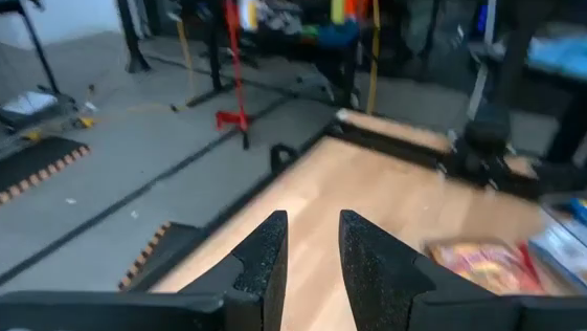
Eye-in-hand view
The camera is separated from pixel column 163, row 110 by 2.92m.
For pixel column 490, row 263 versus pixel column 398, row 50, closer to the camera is pixel column 490, row 263.
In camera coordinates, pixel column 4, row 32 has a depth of 3.61m.
